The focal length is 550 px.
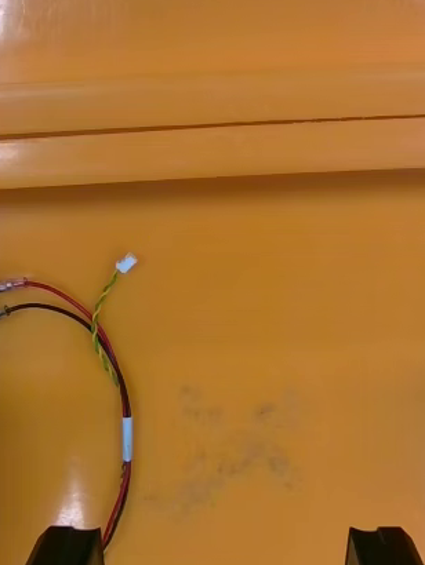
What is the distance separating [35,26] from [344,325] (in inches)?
7.19

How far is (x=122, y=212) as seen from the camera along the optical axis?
238 mm

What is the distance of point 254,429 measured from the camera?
263 millimetres

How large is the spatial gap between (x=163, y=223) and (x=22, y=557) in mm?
195

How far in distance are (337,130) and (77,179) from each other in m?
0.08

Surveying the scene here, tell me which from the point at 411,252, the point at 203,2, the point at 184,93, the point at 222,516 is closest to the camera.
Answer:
the point at 184,93

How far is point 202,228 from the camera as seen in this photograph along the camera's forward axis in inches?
9.38

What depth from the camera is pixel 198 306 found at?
248 millimetres

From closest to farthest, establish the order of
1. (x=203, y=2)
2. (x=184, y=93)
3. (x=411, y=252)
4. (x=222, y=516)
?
(x=184, y=93) < (x=203, y=2) < (x=411, y=252) < (x=222, y=516)

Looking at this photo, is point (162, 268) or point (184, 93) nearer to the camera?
point (184, 93)

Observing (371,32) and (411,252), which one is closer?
(371,32)

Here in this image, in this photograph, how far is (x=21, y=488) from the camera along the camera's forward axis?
277mm

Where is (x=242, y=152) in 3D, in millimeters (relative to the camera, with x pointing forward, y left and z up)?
(167, -9, 40)

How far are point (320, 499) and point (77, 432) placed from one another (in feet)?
0.41

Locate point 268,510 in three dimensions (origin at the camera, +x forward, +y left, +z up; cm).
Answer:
(27.4, -2.8, -11.5)

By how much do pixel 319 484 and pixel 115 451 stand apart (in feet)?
0.34

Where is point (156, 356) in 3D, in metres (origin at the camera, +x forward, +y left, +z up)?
(0.255, 0.026, -0.034)

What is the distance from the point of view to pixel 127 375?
0.847ft

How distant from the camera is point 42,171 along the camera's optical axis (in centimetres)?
17.2

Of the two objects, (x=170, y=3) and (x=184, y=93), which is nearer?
(x=184, y=93)

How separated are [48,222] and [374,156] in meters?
0.14

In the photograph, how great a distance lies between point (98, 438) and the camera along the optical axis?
0.27 m

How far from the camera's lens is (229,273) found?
0.24 metres
